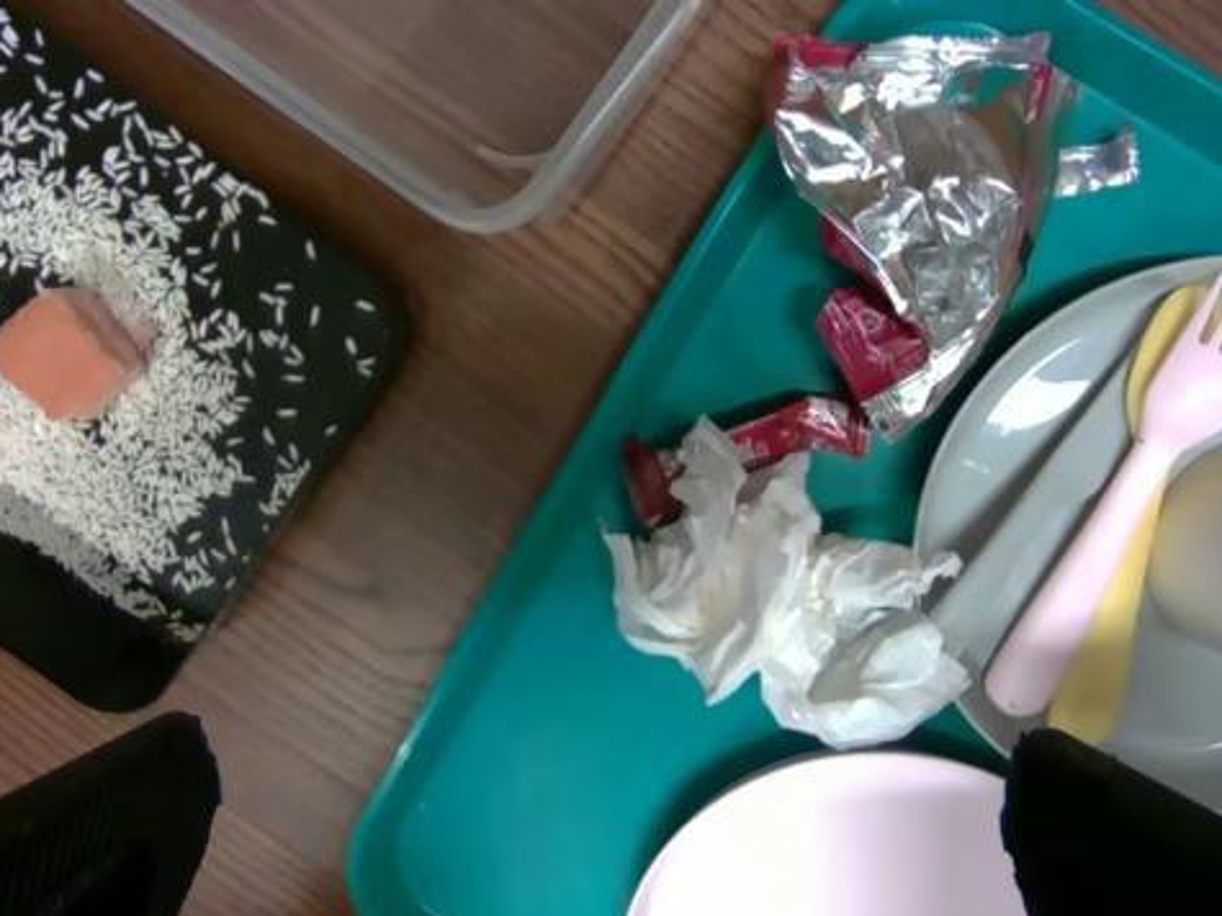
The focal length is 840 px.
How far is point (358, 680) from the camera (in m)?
0.325
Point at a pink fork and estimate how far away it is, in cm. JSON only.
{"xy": [1125, 490], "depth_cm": 27.0}
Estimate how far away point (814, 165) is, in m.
0.233
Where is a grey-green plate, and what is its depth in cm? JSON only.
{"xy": [1022, 438], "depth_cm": 27.7}
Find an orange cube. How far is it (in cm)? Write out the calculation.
Position in the image: (65, 348)
Endpoints: (26, 395), (109, 312)
Size in pixels = √((109 - 26)² + (395 - 312)²) = 117 px
True size ≈ 4.0 cm
Distance = focal length × true size / size in pixels = 840 × 4.0 / 117 = 28.7 cm
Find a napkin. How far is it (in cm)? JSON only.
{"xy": [778, 593], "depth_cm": 25.0}
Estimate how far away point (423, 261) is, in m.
0.294
